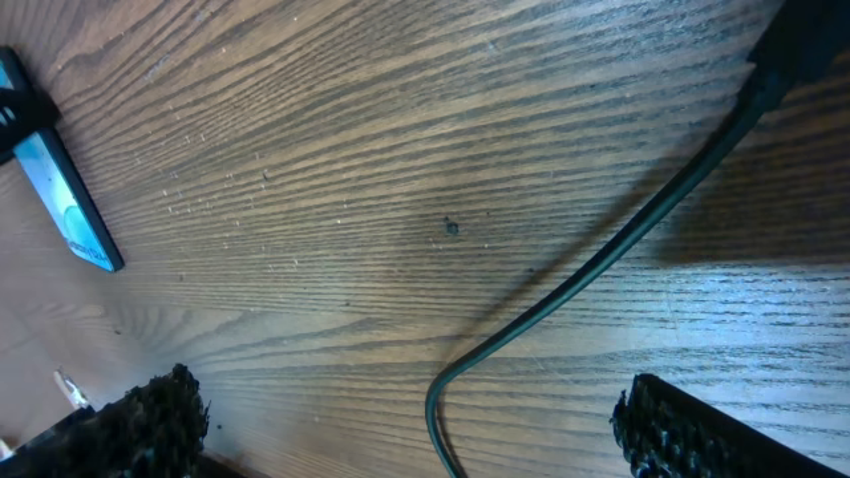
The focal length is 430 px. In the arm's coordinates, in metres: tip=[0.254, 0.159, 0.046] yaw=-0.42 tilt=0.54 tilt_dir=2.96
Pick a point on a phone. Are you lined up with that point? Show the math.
Phone: pixel (48, 167)
Going straight down, the gripper lands at: (511, 265)
Gap right in the picture: about -0.322 m
Gap up in the picture: about -0.032 m, ignoring height (the point only appears above the landing spot because of the viewpoint)
Picture right, in the arm's axes = (cos(yaw), sin(yaw)) = (cos(-0.42), sin(-0.42)) = (0.913, -0.408)
Picture up, in the arm's axes = (-sin(yaw), cos(yaw)) = (0.408, 0.913)
Move = gap right * picture right + gap up * picture up = -0.322 * (0.913, -0.408) + (-0.032) * (0.408, 0.913) = (-0.307, 0.102) m
New position = tip + move = (0.254, 0.159) + (-0.307, 0.102) = (-0.053, 0.261) m
Length of the move = sqrt((-0.307)^2 + 0.102^2) = 0.324 m
Lined up (within 0.02 m)? 0.324 >= 0.02, so no
